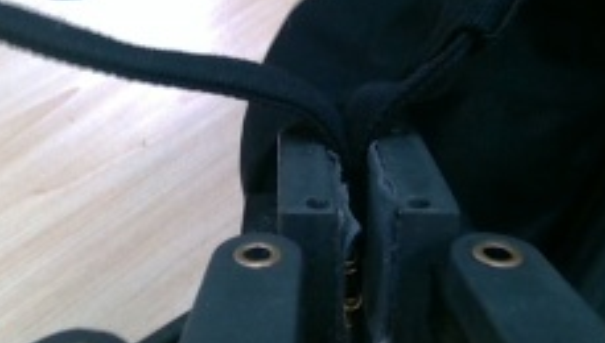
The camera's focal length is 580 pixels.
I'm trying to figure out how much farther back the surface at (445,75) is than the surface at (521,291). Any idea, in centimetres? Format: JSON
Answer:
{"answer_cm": 3.8}
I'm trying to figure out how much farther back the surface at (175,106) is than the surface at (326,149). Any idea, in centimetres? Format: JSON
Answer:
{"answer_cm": 21.5}
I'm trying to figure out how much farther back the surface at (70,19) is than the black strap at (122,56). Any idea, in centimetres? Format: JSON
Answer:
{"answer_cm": 27.4}
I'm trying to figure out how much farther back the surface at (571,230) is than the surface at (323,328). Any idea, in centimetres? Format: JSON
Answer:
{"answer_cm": 15.1}
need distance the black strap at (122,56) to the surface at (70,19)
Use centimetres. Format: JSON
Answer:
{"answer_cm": 31.1}
